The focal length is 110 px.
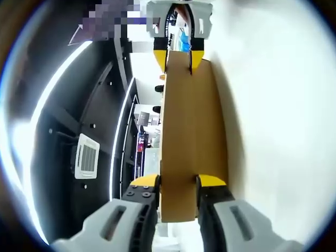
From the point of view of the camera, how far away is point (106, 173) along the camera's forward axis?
3053 mm

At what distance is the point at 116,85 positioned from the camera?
361.4 centimetres

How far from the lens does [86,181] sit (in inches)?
79.01

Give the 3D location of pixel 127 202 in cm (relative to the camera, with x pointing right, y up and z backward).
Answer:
(-2.8, -5.0, -5.9)

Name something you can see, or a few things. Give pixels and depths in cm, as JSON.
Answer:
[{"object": "vent", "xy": [86, 156], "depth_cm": 197.4}, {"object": "long brown cardboard panel", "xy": [192, 125], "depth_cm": 14.6}]

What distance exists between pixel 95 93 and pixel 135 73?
2737 mm

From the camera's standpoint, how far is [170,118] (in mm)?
146

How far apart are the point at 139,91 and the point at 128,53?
227.1 cm

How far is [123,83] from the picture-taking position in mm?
4022

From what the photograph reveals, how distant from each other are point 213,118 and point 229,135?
0.035 metres

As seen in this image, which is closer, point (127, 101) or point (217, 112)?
point (217, 112)

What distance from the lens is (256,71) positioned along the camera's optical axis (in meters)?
0.084

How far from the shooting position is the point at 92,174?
215.6 centimetres

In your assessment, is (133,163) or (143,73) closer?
(143,73)

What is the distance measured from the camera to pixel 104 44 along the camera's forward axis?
236.7 cm

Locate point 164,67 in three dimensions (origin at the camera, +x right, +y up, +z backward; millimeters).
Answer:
(-8, 102, -177)

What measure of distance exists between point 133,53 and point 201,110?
4933mm

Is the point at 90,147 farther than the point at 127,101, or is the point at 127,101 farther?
the point at 127,101
